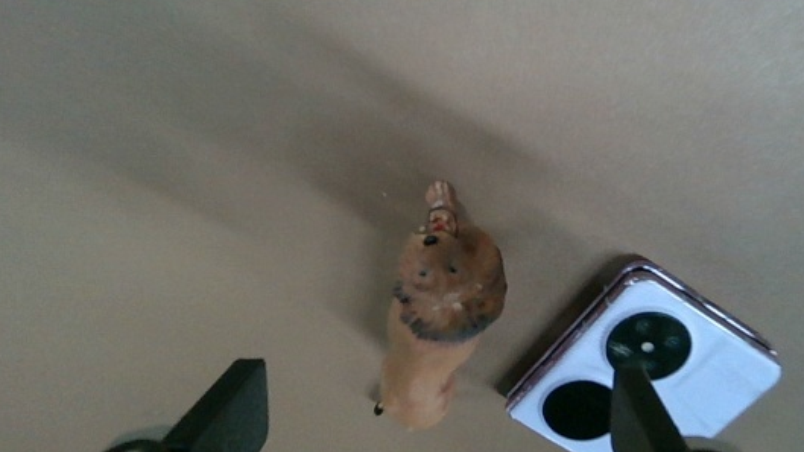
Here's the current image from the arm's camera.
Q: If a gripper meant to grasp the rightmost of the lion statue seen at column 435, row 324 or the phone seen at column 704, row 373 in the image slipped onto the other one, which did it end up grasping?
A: The lion statue
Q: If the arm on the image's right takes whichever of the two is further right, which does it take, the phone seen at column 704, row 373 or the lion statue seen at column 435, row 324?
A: The phone
